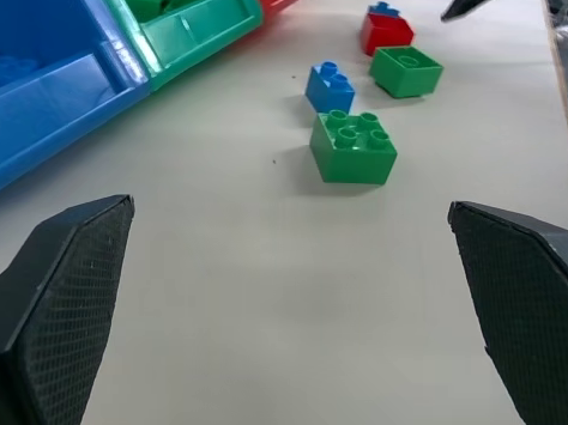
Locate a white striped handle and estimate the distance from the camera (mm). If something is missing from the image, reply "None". None
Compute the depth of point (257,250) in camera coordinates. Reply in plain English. The distance between the lens and point (257,250) is 181 mm.
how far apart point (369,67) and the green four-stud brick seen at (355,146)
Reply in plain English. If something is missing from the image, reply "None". As the crow flies, point (369,67) to the green four-stud brick seen at (355,146) is 142 mm.
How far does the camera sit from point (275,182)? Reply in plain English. In this image, the depth of point (275,182) is roughly 217 mm.
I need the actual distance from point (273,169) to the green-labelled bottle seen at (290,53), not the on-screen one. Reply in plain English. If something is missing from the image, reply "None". None
